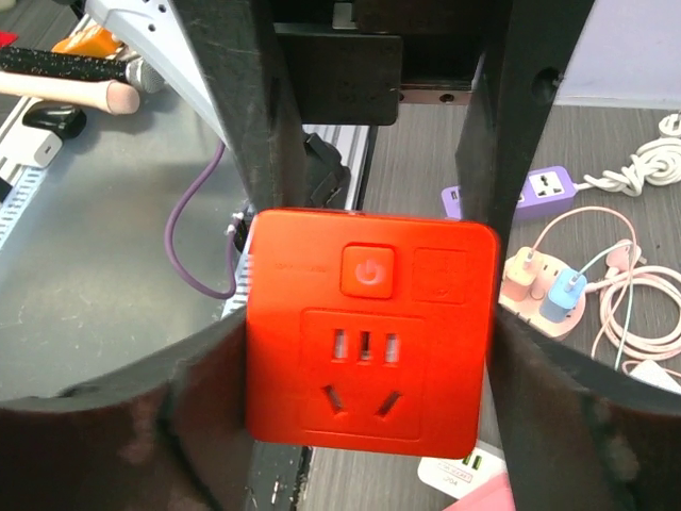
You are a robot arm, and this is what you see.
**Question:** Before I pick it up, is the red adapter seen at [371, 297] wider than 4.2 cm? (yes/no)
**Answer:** yes

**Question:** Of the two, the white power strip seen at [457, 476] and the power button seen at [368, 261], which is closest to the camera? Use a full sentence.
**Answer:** Depth-wise, of the white power strip seen at [457, 476] and the power button seen at [368, 261], the nearer is the power button.

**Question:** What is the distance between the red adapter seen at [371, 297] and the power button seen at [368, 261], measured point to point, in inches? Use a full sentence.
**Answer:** The vector from the red adapter seen at [371, 297] to the power button seen at [368, 261] has a length of 0.3 in.

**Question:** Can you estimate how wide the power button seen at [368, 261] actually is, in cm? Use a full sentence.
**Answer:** The true width of the power button seen at [368, 261] is 1.2 cm.

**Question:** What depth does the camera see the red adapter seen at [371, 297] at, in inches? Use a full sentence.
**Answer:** The red adapter seen at [371, 297] lies at roughly 4.3 in from the camera.

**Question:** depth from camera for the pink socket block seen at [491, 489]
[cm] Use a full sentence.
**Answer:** The pink socket block seen at [491, 489] lies at roughly 39.0 cm from the camera.

